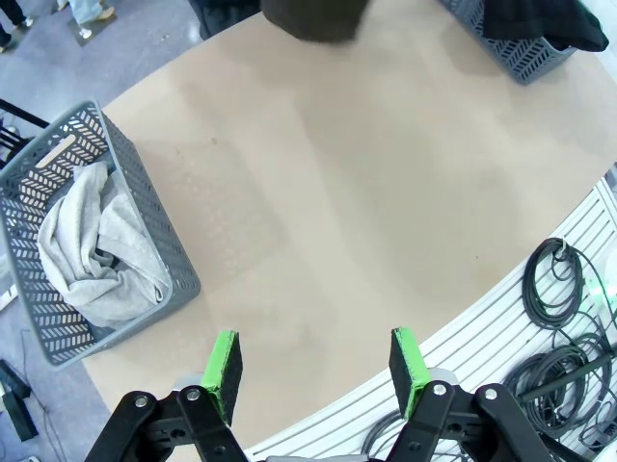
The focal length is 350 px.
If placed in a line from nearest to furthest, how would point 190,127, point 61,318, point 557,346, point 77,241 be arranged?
point 77,241
point 61,318
point 190,127
point 557,346

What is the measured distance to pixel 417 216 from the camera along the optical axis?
0.47m

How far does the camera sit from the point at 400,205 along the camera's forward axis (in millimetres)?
476

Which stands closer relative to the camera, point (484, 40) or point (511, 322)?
point (484, 40)

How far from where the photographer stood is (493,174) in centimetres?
48.0

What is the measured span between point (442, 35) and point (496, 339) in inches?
22.58

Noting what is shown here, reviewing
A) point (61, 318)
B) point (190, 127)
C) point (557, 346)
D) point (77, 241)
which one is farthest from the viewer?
point (557, 346)

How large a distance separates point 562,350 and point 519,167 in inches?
15.24

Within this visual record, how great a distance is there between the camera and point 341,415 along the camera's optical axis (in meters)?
0.57

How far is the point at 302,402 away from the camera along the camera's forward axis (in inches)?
17.39

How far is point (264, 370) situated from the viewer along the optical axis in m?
0.45

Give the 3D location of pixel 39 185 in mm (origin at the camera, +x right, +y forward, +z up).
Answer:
(-438, 444, 79)

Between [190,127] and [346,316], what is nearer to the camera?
[346,316]

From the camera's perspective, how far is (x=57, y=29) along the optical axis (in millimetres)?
1604

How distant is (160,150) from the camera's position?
0.50 meters

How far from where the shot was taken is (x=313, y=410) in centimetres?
44.0

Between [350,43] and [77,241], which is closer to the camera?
[77,241]

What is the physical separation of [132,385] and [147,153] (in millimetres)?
361

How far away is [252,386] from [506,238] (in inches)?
16.88

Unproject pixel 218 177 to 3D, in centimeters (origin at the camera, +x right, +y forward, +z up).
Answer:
(-12.9, 48.8, 8.1)

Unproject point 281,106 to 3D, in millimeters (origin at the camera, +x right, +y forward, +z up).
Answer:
(-39, 502, 192)

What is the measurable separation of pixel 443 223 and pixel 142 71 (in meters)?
1.68

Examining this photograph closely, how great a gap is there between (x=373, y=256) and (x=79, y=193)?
1.337 feet
